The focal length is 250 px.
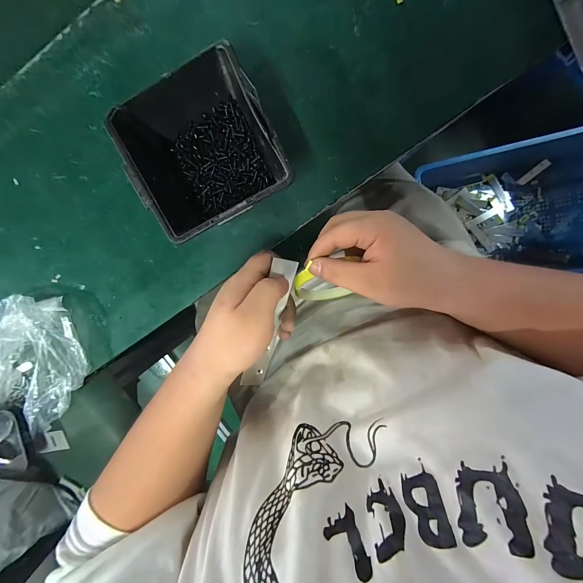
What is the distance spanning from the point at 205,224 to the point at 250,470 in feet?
0.681

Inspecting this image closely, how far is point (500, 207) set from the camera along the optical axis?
0.919 meters

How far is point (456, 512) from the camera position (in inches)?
5.27

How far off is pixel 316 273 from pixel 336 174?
11.3 centimetres

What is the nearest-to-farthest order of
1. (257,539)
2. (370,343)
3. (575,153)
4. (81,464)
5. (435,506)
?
(435,506), (257,539), (370,343), (81,464), (575,153)

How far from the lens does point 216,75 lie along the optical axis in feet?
0.746

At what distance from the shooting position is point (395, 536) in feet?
0.448

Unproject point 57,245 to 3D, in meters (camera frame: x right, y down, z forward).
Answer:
(-0.257, -0.050, 0.279)

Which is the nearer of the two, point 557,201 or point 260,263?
point 260,263

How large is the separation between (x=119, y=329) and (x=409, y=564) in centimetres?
32.3

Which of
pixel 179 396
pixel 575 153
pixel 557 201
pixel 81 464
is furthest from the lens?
pixel 557 201

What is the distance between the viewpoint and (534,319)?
23.3 cm

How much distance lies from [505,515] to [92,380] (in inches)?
15.04

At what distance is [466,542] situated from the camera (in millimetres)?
125

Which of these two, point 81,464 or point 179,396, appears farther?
point 81,464

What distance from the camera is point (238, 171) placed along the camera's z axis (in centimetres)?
25.3

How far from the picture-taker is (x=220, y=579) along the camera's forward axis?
0.158 m

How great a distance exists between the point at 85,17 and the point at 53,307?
0.958 feet

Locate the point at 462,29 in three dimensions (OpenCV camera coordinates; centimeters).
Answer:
(16.6, -25.5, 24.7)

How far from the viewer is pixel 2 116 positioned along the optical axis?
25.5cm

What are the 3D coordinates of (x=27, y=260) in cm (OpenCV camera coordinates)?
(-29.8, -3.5, 28.6)

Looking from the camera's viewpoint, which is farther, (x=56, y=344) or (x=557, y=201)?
(x=557, y=201)

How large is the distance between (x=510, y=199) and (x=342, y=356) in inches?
42.39
